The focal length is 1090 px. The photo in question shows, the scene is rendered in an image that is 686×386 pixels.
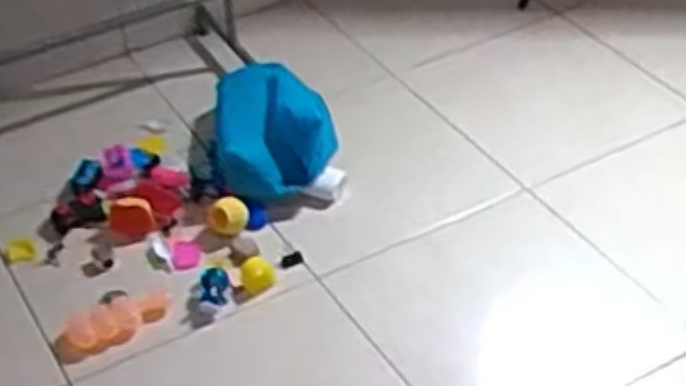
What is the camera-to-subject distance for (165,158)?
1.95 metres

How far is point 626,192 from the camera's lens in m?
1.94

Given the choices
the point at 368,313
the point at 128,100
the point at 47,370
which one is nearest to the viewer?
the point at 47,370

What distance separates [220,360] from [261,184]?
1.244 ft

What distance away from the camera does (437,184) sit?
1940 millimetres

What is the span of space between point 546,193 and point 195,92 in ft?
2.56

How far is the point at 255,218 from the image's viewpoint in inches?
73.27

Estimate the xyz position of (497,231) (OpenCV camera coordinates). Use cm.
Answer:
(26.5, 6.6, 188.3)

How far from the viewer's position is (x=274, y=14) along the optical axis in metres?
2.41

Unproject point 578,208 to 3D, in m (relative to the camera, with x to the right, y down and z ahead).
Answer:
(0.411, 0.028, 1.930)

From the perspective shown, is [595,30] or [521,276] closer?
[521,276]

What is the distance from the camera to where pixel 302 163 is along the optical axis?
72.83 inches

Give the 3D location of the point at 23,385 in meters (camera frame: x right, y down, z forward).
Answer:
(-0.466, 0.280, 1.558)

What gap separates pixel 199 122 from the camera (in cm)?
203.8

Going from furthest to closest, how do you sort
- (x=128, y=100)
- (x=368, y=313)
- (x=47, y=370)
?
(x=128, y=100) → (x=368, y=313) → (x=47, y=370)

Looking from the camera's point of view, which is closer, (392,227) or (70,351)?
(70,351)

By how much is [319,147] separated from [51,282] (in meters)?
0.50

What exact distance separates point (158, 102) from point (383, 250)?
0.63m

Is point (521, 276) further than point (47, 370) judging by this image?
Yes

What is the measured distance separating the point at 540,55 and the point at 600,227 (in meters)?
0.50

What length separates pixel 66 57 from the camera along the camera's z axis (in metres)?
2.11

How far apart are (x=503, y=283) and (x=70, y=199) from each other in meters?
0.78

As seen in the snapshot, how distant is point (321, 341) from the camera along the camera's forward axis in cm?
163.2
